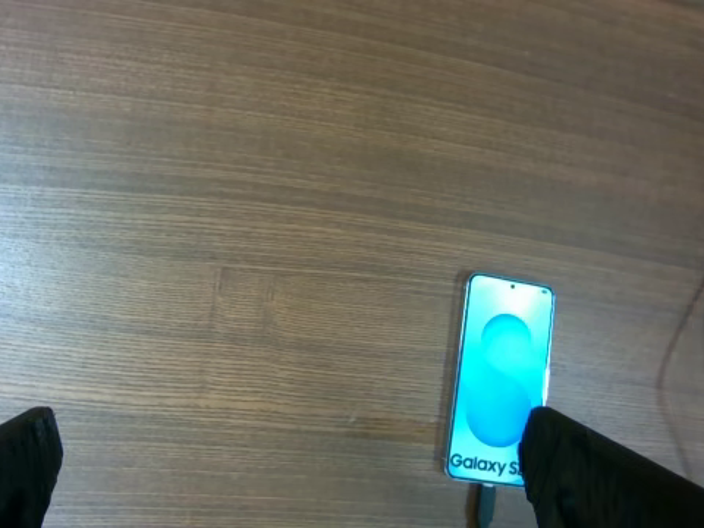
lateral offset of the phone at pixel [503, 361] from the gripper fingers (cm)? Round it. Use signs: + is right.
+15

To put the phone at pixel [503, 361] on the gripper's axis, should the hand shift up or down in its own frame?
down

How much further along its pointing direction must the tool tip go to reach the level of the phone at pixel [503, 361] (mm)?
207

